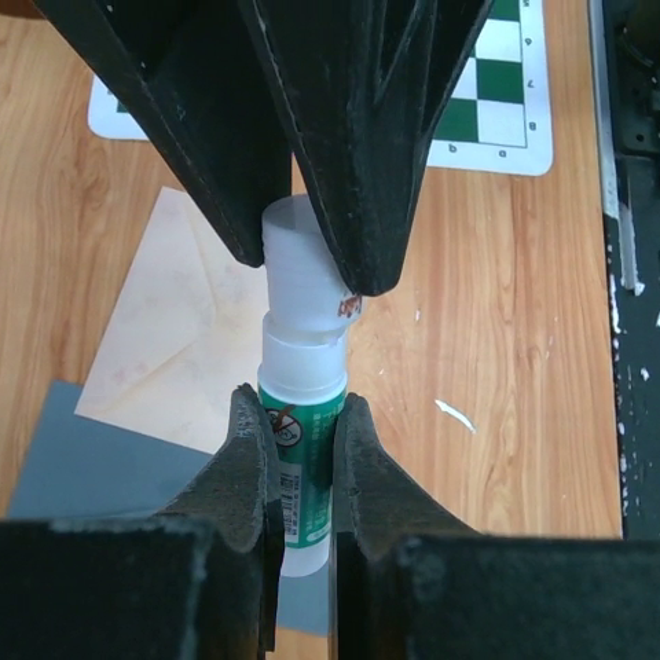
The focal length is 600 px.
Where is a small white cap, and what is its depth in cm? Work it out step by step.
Location: (316, 305)
Opposite edges: (265, 210), (330, 330)
Span in pixels = sqrt((330 - 265)**2 + (330 - 210)**2) = 136 px
Actual span ~ 2.5 cm
Depth = focal length * actual span / span in pixels = 600 * 2.5 / 136 = 11.0 cm
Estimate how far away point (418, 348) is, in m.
0.397
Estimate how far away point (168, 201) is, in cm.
40.2
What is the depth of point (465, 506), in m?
0.376
